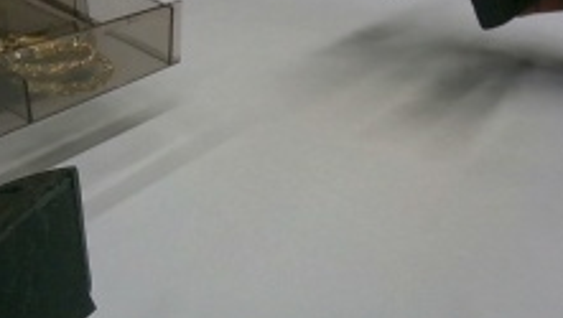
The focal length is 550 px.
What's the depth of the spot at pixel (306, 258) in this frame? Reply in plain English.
I'd say 210 mm.
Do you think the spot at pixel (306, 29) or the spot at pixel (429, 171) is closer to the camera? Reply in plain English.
Closer: the spot at pixel (429, 171)
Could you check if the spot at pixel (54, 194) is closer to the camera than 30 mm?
No
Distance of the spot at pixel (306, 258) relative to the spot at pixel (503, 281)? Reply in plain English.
Around 76 mm, point to point.
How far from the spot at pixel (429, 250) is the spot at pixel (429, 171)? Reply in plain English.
It comes to 58 mm.
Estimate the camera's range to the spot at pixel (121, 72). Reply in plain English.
The camera is 238 mm from the spot at pixel (121, 72).
